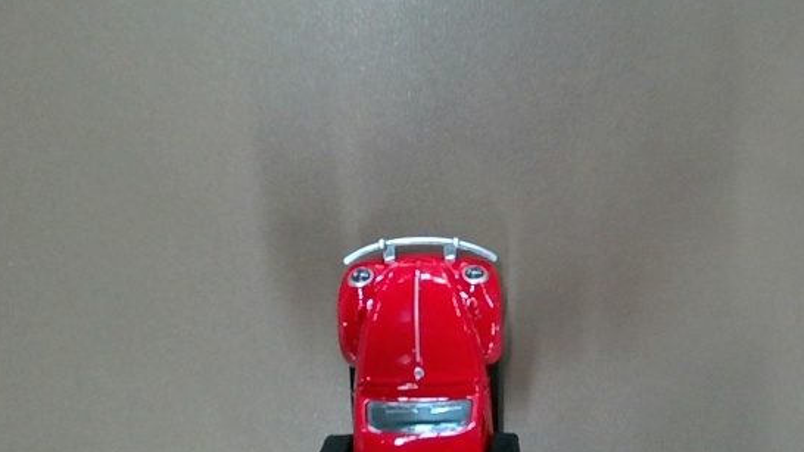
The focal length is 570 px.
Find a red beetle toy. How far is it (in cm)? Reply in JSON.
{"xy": [421, 309], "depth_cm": 14.3}
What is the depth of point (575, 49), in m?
0.162
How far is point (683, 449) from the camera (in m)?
0.176
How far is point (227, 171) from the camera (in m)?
0.169
